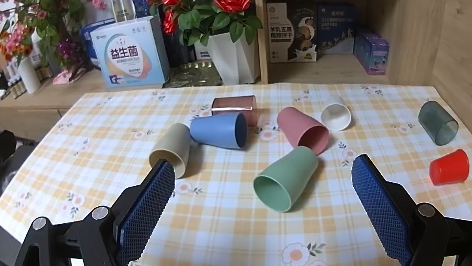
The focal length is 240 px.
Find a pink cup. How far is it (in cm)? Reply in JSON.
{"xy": [305, 130], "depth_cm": 42.7}
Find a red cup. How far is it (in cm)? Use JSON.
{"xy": [449, 167], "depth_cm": 33.2}
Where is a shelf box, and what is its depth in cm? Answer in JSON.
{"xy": [291, 31], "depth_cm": 83.5}
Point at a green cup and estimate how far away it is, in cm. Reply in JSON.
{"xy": [287, 179], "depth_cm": 33.9}
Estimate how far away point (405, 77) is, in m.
0.665
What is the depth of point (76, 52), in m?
0.952
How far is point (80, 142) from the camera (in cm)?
51.9
